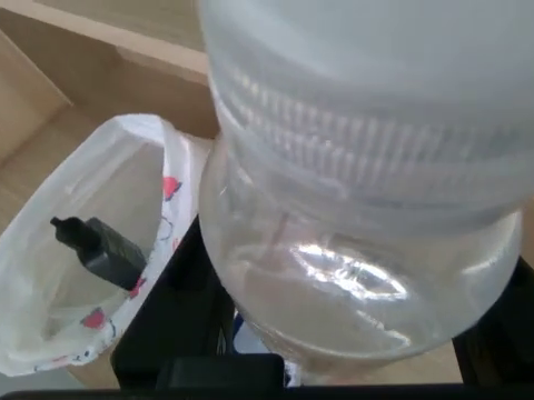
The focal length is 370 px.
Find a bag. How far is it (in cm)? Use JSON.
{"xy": [46, 315], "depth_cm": 47.1}
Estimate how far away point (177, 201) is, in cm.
43.2
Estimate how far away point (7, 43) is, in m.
0.602
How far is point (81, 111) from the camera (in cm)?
71.5
